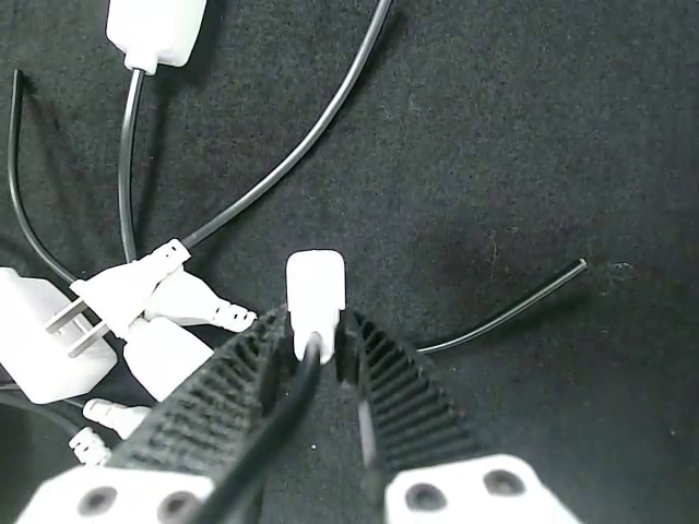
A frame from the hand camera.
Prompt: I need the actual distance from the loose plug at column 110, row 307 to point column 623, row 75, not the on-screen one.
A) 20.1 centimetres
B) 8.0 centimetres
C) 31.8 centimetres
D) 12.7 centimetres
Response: A

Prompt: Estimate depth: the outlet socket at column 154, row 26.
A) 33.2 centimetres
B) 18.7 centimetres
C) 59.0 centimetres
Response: B

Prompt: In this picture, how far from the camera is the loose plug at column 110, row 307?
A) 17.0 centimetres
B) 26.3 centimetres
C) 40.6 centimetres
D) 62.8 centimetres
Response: A

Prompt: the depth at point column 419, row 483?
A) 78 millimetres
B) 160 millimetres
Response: A

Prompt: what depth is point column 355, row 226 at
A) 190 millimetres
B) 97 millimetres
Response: A

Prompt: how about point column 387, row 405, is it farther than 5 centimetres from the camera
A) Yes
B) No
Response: A

